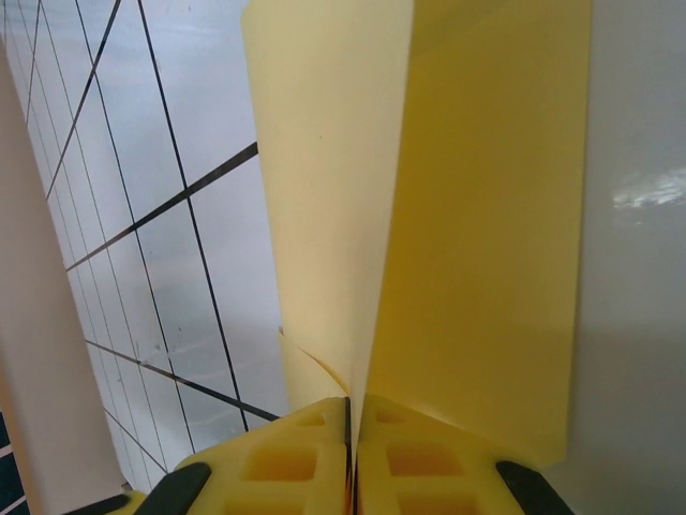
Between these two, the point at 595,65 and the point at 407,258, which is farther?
the point at 407,258

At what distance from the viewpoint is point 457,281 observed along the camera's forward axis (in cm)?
8.9

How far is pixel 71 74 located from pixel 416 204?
13.01 inches

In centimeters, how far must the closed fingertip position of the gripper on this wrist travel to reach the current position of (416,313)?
2.8

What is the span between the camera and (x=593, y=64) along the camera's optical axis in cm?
6.1

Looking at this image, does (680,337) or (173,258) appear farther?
(173,258)

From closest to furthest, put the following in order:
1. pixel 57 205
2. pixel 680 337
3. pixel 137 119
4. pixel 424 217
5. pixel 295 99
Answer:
pixel 680 337, pixel 424 217, pixel 295 99, pixel 137 119, pixel 57 205

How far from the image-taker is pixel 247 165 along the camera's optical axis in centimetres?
14.4

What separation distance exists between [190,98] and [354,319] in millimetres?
112

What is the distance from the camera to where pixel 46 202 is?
60.6 cm

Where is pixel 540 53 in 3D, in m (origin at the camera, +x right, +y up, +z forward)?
(0.031, 0.033, 0.067)

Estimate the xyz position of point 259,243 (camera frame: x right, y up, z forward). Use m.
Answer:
(-0.029, 0.007, 0.148)

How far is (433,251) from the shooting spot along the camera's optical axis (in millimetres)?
92

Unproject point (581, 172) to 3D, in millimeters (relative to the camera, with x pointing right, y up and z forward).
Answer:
(37, 14, 66)

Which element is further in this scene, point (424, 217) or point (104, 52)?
point (104, 52)

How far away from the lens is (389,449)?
0.225 ft

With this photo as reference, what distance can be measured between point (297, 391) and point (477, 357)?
8.0 centimetres

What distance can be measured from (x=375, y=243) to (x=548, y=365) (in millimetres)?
47

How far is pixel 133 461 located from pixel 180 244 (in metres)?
0.418

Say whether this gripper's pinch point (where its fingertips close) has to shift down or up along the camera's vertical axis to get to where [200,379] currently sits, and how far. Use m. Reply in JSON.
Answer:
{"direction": "down", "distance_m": 0.030}

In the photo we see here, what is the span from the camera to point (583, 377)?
0.073 meters

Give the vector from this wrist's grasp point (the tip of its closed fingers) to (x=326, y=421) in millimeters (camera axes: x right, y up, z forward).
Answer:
(-5, 6, -16)

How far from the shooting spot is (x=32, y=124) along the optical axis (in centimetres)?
52.8

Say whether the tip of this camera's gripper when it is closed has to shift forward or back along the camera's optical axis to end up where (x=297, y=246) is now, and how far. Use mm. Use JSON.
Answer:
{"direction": "forward", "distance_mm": 38}

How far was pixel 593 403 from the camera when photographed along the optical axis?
7.2 cm

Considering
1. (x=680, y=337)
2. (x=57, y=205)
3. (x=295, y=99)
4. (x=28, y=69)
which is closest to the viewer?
(x=680, y=337)
